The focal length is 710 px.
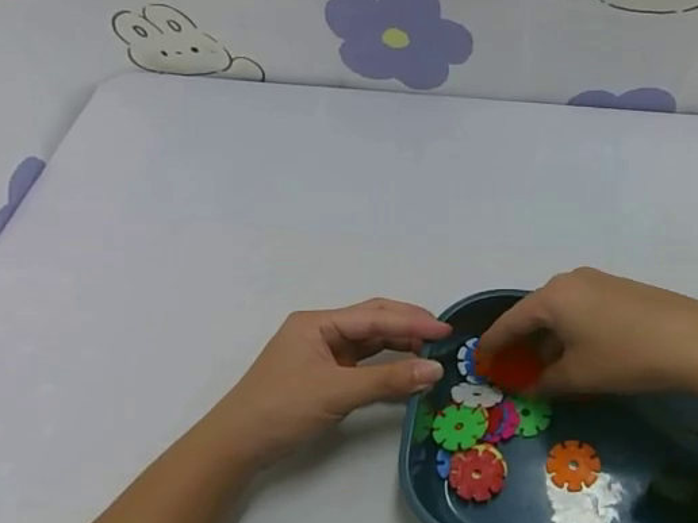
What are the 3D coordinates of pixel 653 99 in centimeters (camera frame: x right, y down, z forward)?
(26.1, -15.7, 56.6)

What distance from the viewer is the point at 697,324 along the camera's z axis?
0.303 m

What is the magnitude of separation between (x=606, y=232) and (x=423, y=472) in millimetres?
241

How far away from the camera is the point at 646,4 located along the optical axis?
18.92 inches

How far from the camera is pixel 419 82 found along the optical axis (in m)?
0.617

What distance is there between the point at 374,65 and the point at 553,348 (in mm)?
337

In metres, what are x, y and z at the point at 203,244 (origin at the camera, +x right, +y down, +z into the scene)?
(-0.109, -0.016, 0.600)

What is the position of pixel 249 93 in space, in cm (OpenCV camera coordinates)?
(-8.4, -16.7, 66.4)

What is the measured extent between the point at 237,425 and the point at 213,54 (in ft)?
1.323

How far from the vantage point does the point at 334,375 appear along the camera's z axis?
0.397 meters

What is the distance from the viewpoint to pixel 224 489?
403mm

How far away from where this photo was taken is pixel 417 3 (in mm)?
545

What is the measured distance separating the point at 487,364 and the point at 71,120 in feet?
1.418

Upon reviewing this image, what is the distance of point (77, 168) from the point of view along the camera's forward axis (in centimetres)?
64.2

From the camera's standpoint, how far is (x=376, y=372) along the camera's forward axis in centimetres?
39.5

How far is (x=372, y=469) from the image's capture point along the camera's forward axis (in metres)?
0.441
